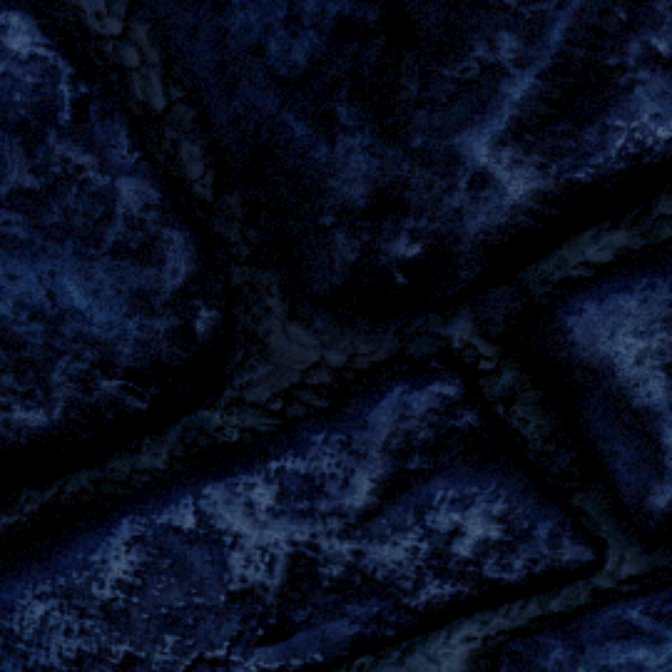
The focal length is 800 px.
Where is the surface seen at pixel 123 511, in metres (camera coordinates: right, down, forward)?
(-0.32, 0.27, 1.20)

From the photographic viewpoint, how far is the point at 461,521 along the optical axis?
3.65 ft

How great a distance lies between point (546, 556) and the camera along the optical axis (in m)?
1.10

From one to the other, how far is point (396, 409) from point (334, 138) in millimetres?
357

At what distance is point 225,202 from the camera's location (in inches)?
42.3

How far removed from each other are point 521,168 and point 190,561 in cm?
74

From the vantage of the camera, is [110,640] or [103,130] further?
[110,640]

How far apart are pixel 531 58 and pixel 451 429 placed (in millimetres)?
468

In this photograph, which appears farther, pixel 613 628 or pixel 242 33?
pixel 613 628

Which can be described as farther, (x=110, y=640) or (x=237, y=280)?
(x=110, y=640)

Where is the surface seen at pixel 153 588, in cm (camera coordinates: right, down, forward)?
(-28, 40, 122)

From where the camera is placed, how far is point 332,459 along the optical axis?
1124mm

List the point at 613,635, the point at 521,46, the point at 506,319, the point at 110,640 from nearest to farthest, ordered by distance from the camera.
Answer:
1. the point at 521,46
2. the point at 506,319
3. the point at 613,635
4. the point at 110,640

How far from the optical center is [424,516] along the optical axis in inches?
44.1

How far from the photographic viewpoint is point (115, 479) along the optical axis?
1.19m

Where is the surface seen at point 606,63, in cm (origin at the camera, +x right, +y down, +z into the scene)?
(32, -31, 98)

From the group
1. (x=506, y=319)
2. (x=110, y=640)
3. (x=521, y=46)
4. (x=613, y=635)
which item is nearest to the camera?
(x=521, y=46)

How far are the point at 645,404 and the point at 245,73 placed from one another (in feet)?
2.16

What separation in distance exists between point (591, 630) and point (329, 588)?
0.40m

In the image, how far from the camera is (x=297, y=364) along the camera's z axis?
1.10m

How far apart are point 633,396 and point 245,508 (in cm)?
57

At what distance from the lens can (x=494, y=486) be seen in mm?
1092

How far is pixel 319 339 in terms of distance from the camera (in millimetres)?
1091
